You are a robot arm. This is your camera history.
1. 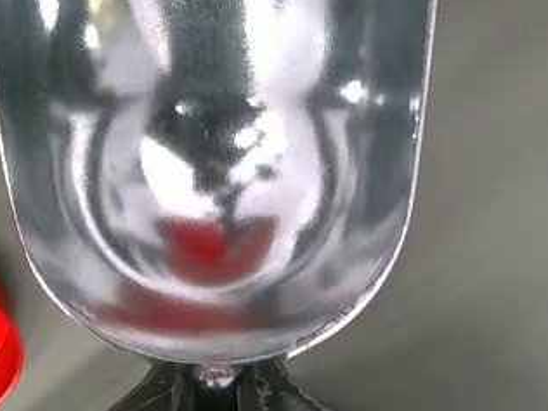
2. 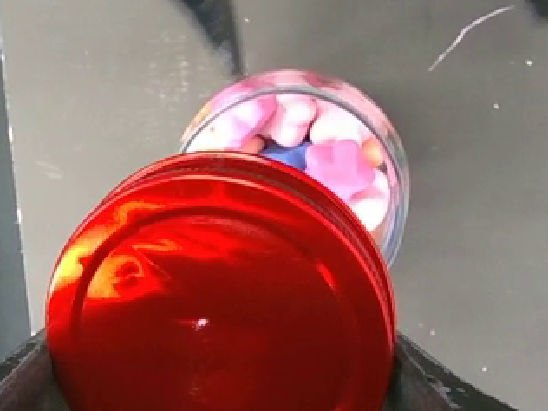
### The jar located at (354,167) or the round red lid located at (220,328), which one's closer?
The round red lid.

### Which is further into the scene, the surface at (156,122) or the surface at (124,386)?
The surface at (156,122).

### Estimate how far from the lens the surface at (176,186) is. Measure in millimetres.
113 mm.

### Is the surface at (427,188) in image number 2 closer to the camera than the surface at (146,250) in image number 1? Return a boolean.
False

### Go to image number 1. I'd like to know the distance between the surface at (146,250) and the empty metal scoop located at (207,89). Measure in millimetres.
26 mm.

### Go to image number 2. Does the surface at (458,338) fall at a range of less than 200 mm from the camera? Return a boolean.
False

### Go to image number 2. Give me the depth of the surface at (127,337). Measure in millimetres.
119 mm.

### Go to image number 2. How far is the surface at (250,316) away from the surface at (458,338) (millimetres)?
212 mm.

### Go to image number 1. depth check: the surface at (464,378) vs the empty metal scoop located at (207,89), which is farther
The surface at (464,378).

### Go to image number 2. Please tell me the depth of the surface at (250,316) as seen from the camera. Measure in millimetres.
115 mm.

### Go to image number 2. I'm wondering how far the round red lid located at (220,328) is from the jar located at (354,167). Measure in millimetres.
117 mm.

